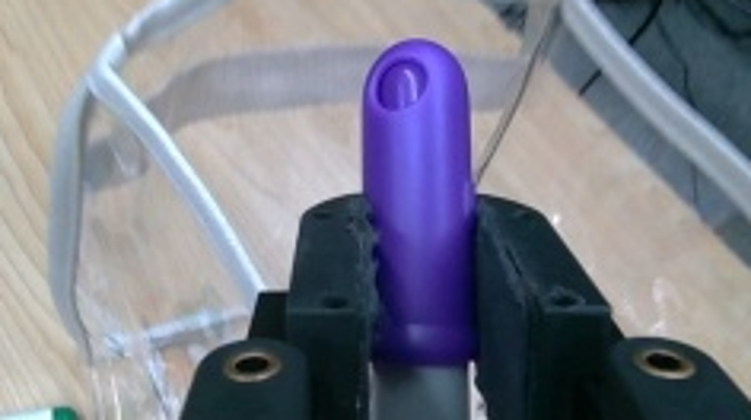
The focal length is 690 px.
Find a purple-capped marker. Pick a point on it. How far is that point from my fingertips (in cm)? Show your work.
Where the fingertips would meet: pixel (416, 244), depth ≈ 11.2 cm
Purple-capped marker: pixel (415, 97), depth ≈ 11.5 cm
Ahead = object depth - fingertip depth = 11.5 - 11.2 = 0.3 cm
Right of the fingertips ≈ 0.0 cm
Down from the fingertips ≈ -2.4 cm
Distance = sqrt(ahead^2 + right^2 + down^2) = sqrt(0.3^2 + 0.0^2 + (-2.4)^2) = 2.4 cm
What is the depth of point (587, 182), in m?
0.47
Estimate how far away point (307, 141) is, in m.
0.45
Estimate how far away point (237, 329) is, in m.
0.36
